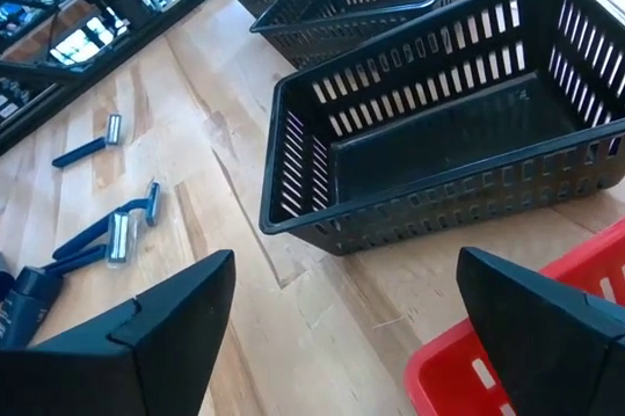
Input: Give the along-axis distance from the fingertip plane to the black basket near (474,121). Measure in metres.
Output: Approximately 0.119 metres.
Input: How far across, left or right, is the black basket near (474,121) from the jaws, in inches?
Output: That's 3.0 inches right.
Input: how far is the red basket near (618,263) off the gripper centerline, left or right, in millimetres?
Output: Roughly 67 millimetres right for the red basket near (618,263).
